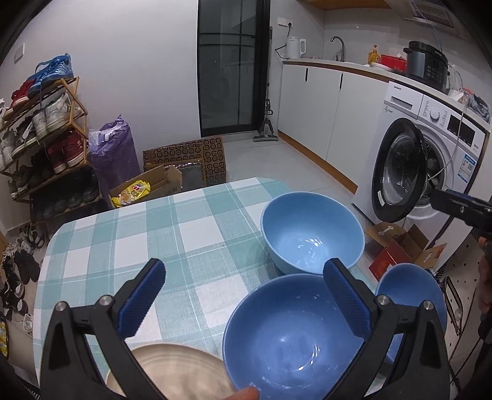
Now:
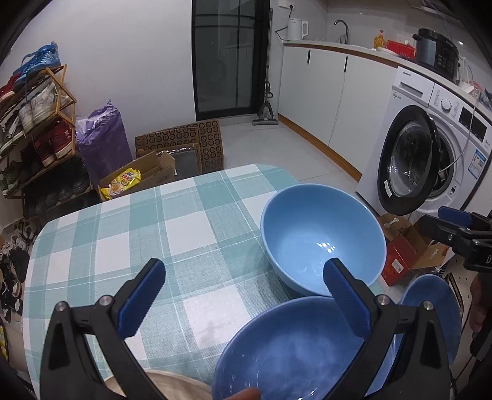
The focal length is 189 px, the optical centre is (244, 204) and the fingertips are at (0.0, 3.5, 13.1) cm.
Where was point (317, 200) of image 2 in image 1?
[307, 204]
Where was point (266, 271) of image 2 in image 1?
[265, 264]
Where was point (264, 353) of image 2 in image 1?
[263, 327]
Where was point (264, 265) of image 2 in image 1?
[264, 259]
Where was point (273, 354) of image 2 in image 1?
[271, 329]
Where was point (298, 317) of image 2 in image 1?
[290, 294]
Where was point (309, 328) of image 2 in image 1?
[303, 305]
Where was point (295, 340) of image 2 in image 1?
[290, 316]
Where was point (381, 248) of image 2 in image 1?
[359, 241]
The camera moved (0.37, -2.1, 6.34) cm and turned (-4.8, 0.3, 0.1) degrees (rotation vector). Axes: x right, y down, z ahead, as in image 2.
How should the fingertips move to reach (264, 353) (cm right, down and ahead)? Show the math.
Same point in image 1: (263, 327)
Lens distortion: too large to triangulate
Estimated depth ≈ 15.5 cm
Right of the camera ≈ 2.2 cm
Down from the camera ≈ 15.9 cm
Offset = (right, down, depth) - fingertips = (2.2, 15.9, 15.5) - (0.0, 3.5, 13.1) = (2.2, 12.4, 2.4) cm
Is that point where the fingertips would close? no
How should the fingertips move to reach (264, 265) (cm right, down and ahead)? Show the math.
Same point in image 1: (264, 259)
Lens distortion: small
With the camera's turn undone = (264, 259) rotated by (4.8, -0.3, -0.1) degrees = (263, 242)
Disparity in y = 242 - 265 = -23 px
Pixels from centre = 242 - 204 = 38 px
Depth = (focal length * move down - pixels from centre * move ahead) / disparity = (189 * (-2.1) - 38 * 6.34) / (-23) = (-396.9 - 240.92) / (-23) = -637.82 / (-23) = 27.7 cm
Right of the camera ≈ 3.1 cm
Down from the camera ≈ 9.3 cm
Offset = (right, down, depth) - fingertips = (3.1, 9.3, 27.7) - (0.0, 3.5, 13.1) = (3.1, 5.8, 14.6) cm
Is that point where the fingertips would close? no
